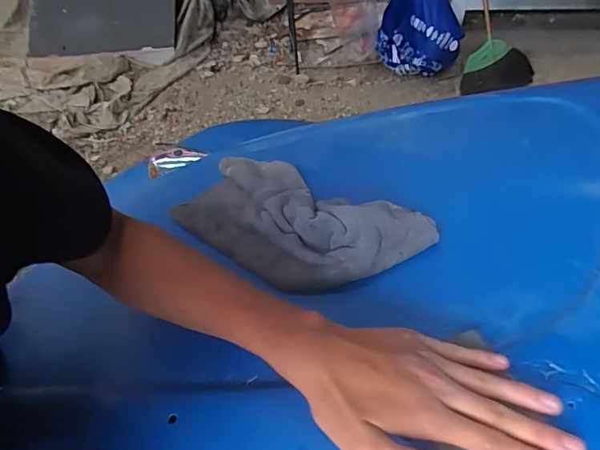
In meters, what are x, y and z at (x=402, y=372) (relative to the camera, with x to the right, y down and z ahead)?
(0.070, 0.101, 0.323)

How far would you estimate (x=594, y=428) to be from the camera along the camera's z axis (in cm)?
30.6

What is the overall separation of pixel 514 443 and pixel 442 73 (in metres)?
2.02

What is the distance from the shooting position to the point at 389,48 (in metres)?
2.02

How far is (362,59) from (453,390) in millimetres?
2092

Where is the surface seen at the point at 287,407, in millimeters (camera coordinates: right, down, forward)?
(-9, 140, 363)

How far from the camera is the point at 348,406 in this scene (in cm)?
31.1

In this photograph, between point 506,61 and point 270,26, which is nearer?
point 506,61

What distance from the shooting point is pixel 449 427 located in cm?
30.6

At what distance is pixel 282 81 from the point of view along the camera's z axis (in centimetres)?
227.9

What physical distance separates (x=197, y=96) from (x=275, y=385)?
2.03 m

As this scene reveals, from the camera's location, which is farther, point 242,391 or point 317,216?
point 317,216

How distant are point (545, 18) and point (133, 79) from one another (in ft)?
6.47

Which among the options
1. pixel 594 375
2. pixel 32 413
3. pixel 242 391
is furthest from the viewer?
pixel 32 413

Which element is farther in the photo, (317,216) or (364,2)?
(364,2)

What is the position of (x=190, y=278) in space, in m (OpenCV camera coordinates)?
(-0.089, 0.043, 0.384)

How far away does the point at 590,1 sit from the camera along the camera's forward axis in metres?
2.01

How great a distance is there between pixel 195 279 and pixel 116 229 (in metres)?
0.10

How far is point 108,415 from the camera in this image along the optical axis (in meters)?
0.41

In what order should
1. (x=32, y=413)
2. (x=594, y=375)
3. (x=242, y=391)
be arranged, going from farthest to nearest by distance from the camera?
(x=32, y=413) > (x=242, y=391) > (x=594, y=375)

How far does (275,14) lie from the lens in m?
2.55

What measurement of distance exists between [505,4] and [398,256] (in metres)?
2.05

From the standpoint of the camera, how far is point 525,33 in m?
2.33
